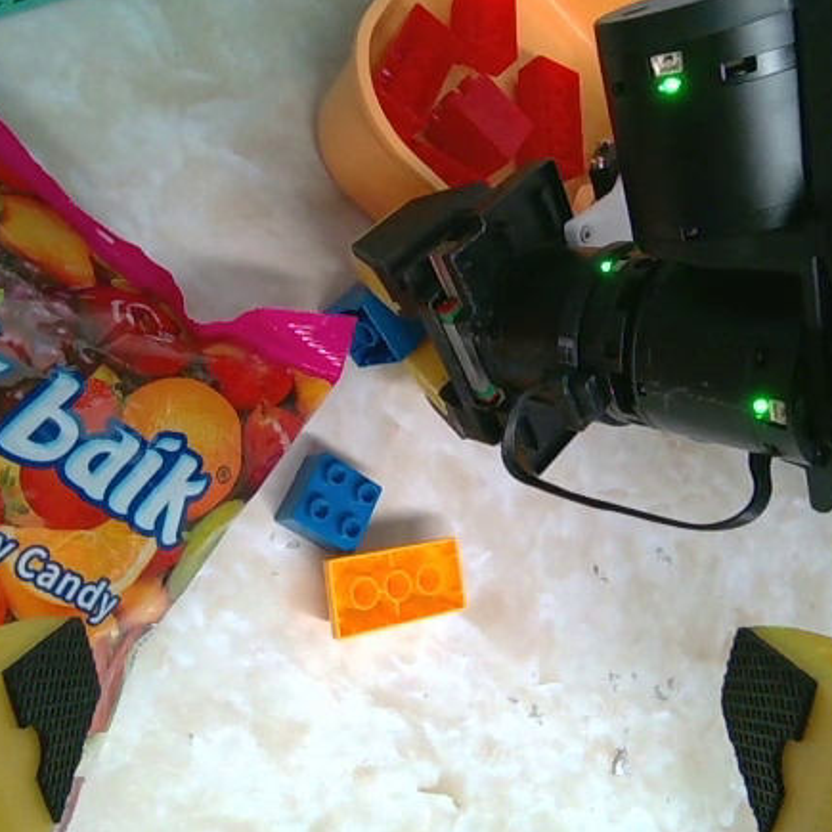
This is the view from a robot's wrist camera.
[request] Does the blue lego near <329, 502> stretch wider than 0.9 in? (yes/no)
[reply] Yes
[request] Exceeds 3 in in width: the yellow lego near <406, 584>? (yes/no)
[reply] No
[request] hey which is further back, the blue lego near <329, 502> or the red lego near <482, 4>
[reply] The red lego
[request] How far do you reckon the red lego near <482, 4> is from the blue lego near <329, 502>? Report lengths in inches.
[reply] 11.1 in
